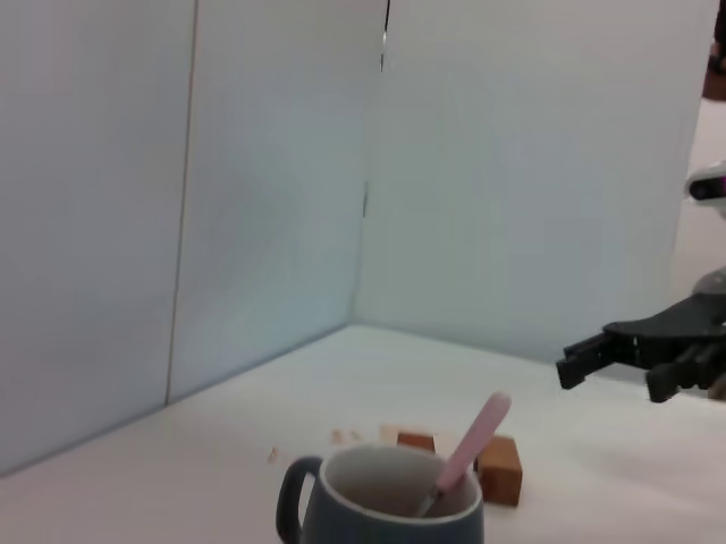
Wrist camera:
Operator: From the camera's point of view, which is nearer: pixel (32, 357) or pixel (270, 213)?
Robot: Pixel (32, 357).
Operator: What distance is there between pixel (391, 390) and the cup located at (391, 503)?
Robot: Approx. 14.7 inches.
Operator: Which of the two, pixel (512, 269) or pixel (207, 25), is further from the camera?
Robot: Pixel (512, 269).
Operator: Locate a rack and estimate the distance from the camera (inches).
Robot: This photo doesn't show any rack.
